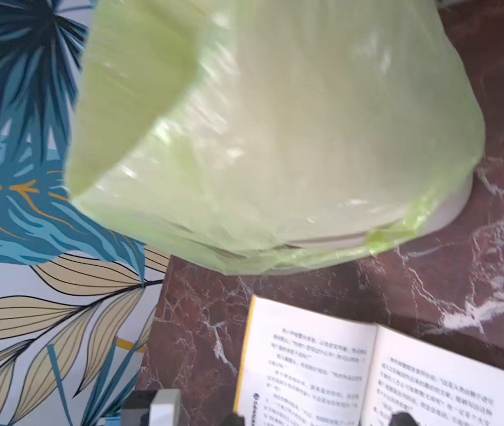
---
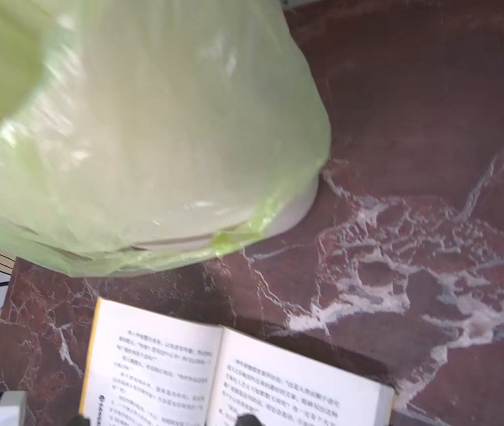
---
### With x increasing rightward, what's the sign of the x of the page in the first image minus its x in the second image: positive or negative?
positive

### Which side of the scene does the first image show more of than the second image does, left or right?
left

